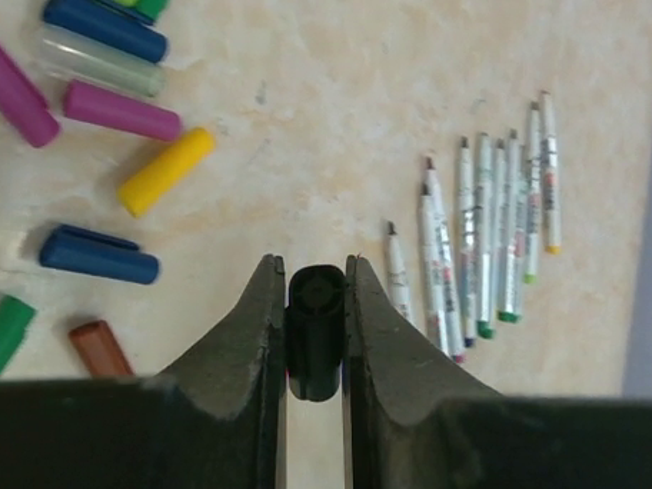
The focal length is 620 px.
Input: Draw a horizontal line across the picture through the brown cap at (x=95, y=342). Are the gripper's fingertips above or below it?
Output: above
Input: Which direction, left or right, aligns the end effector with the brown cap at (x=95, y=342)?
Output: left
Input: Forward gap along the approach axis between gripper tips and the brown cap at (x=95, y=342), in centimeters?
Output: 1.2 cm
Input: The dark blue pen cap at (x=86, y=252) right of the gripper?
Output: no
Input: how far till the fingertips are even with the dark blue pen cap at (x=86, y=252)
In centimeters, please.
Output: 3.1 cm
